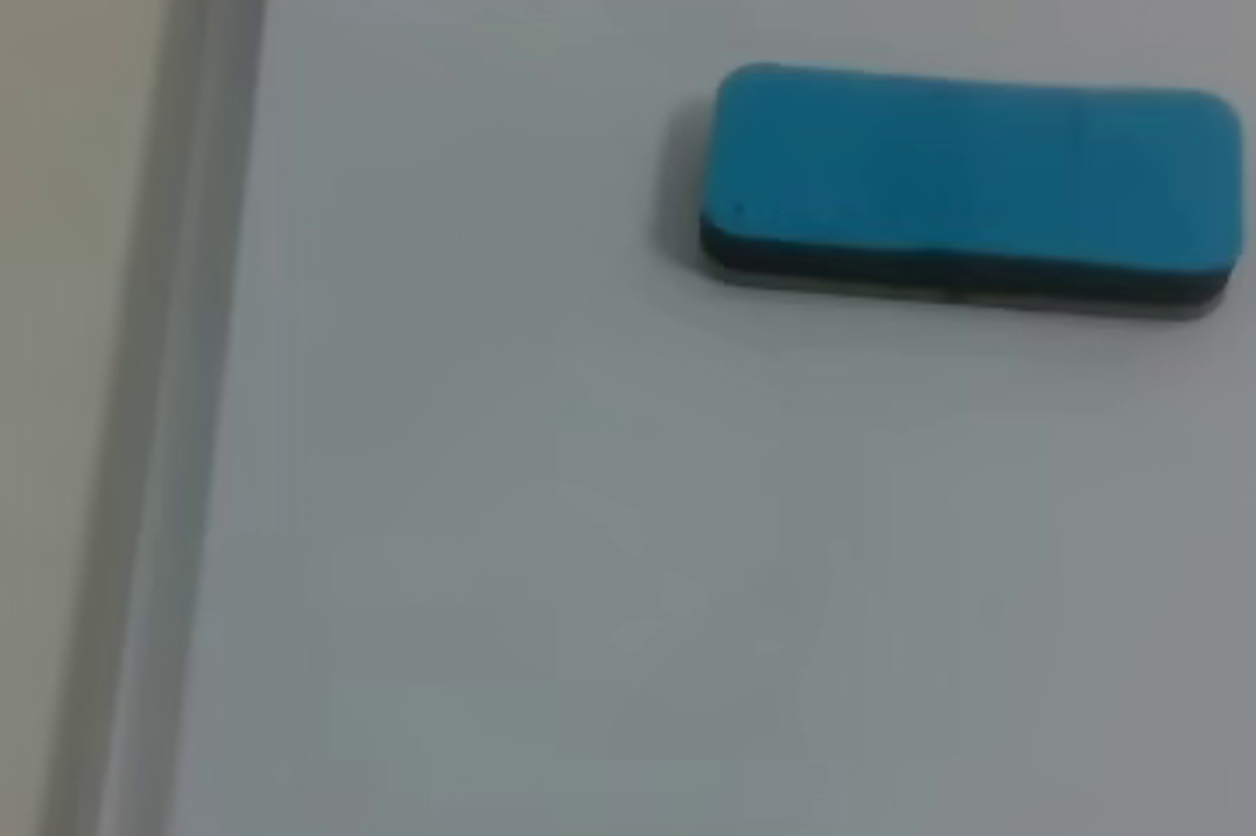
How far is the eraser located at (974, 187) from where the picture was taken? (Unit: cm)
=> 40.6
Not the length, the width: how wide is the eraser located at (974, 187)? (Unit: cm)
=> 4.3
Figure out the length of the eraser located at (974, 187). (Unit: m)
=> 0.101
